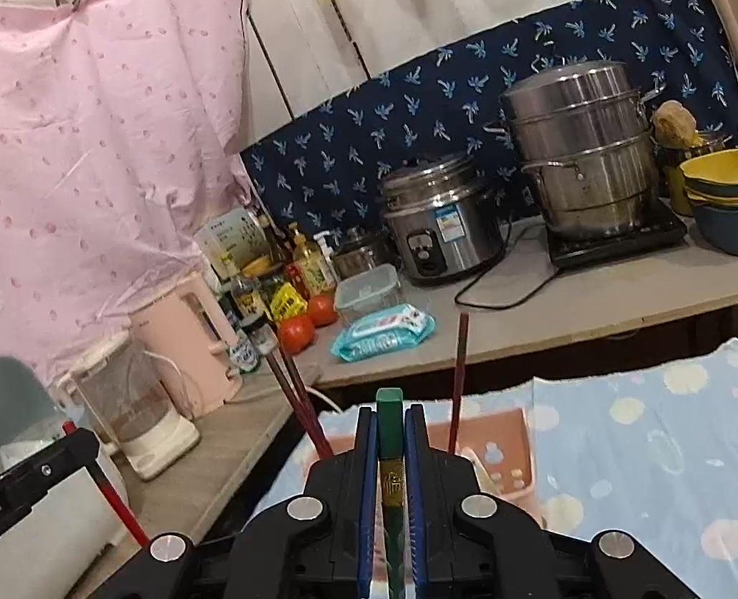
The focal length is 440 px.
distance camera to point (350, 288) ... 101.1 centimetres
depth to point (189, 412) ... 78.2 centimetres
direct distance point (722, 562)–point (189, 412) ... 84.2 centimetres
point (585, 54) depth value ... 87.9 centimetres
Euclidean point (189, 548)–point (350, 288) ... 95.1 centimetres
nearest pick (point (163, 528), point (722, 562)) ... point (722, 562)
